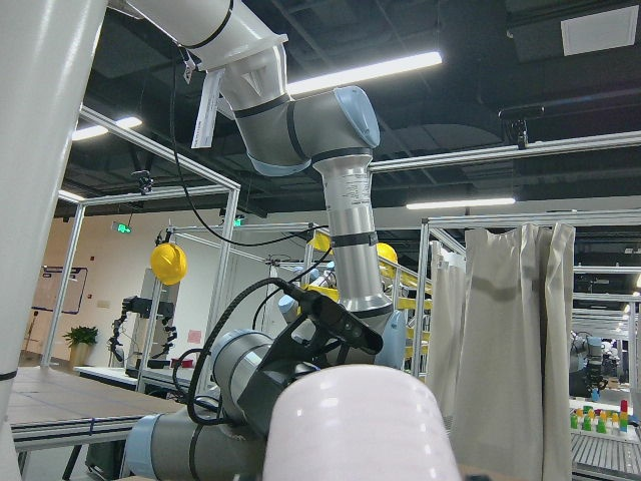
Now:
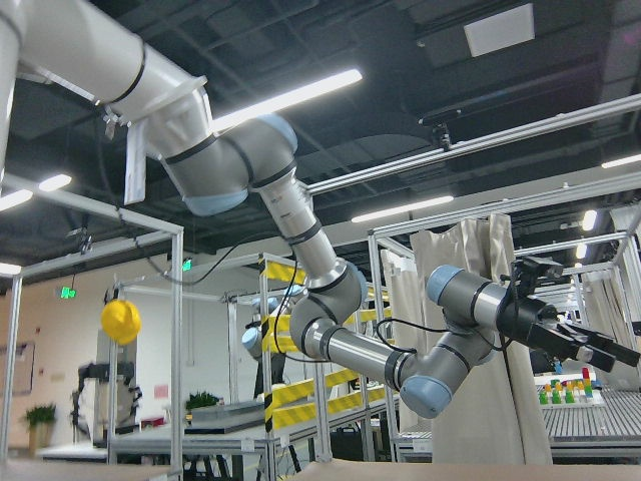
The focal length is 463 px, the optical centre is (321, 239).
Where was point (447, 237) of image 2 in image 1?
[504, 240]
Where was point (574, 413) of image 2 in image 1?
[603, 444]
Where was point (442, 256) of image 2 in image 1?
[495, 257]
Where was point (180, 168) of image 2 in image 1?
[249, 124]
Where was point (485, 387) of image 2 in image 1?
[514, 397]
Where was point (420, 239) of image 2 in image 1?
[475, 237]
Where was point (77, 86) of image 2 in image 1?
[163, 27]
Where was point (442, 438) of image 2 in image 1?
[460, 439]
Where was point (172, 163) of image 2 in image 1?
[242, 117]
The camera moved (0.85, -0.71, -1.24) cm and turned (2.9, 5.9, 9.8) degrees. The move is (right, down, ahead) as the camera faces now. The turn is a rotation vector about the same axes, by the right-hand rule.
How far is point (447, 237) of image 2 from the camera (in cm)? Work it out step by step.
Match in image 1: (504, 240)
Lens distortion: small
Without the rotation = (504, 240) rotated by (-2.9, -5.9, -9.8) degrees = (451, 237)
Disparity in x = 451 − 447 = 4 px, too small to triangulate
Depth by eye ≈ 204.9 cm
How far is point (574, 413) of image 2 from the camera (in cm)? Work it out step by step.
Match in image 1: (603, 444)
Lens distortion: small
Without the rotation = (603, 444) rotated by (-2.9, -5.9, -9.8) degrees = (577, 414)
Disparity in x = 577 − 574 = 3 px, too small to triangulate
Depth by eye ≈ 217.7 cm
